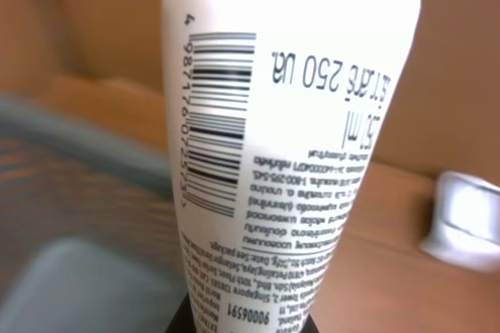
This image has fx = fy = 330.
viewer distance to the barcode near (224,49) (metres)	0.053
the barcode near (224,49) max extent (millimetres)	31
